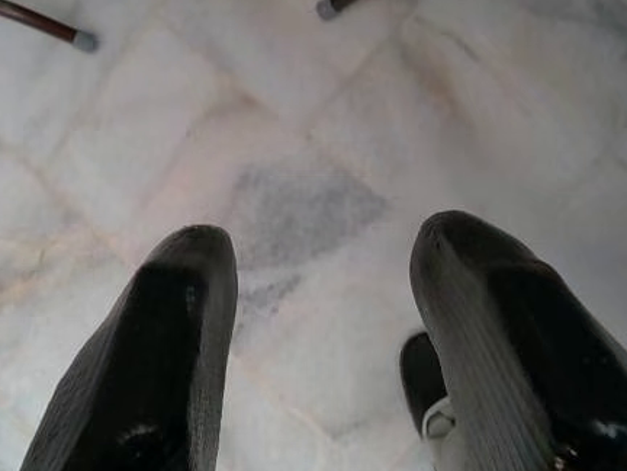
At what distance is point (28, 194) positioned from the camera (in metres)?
0.775

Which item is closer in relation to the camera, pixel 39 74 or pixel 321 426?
pixel 321 426

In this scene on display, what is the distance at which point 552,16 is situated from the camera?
730mm

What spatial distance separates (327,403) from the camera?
678 millimetres

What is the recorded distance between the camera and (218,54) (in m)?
0.772

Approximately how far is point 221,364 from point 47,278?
745 mm

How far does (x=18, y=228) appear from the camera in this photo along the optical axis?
768mm

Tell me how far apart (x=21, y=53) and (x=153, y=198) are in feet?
1.031

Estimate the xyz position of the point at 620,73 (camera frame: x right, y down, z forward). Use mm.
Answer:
(367, -194, 708)

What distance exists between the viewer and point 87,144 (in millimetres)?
775

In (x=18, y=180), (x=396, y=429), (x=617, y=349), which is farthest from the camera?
(x=18, y=180)

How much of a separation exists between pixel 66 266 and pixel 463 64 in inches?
22.34

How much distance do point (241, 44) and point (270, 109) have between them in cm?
10.7

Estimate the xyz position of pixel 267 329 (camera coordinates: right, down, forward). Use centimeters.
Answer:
(-5.6, 11.0, 70.0)

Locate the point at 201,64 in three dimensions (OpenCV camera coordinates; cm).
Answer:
(-15.3, -23.1, 77.2)

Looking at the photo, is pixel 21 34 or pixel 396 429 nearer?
pixel 396 429

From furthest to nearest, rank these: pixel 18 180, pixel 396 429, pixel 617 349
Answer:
1. pixel 18 180
2. pixel 396 429
3. pixel 617 349

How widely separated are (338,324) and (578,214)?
301 mm

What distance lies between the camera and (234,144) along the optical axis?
0.743 m

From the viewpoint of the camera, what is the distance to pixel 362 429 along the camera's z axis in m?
0.668

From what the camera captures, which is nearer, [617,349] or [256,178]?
[617,349]

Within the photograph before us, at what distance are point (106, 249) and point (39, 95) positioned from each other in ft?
0.835

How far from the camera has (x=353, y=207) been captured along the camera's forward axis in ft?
2.332
